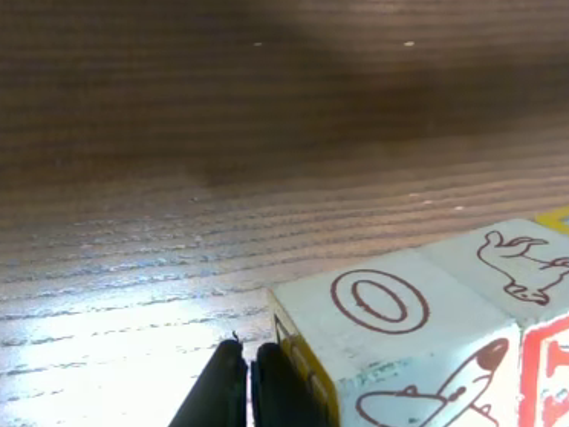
depth at the spot at pixel [129, 222] (cm) ... 13.6
viewer distance to the spot at pixel [448, 106] (cm) ... 16.7
camera range gap the spot at pixel [185, 207] over the spot at pixel [48, 20] (cm) ... 2.1
